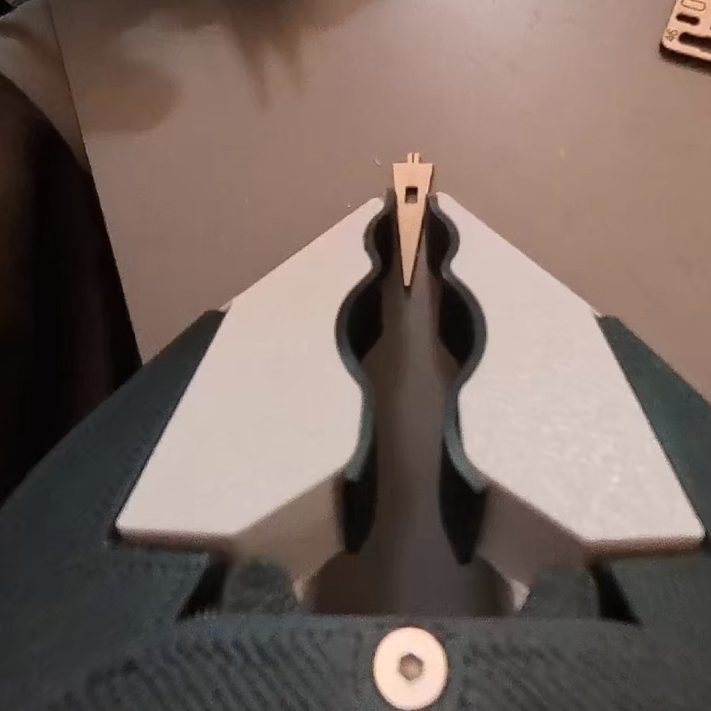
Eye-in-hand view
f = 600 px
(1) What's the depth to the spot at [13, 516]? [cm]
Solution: 7.4 cm
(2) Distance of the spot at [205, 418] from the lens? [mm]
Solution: 82 mm
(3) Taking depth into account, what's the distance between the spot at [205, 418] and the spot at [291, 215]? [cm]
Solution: 9.1 cm
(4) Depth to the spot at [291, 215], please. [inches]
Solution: 6.3 in
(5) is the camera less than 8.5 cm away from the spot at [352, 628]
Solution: Yes
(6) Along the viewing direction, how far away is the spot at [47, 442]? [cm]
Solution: 18.4 cm
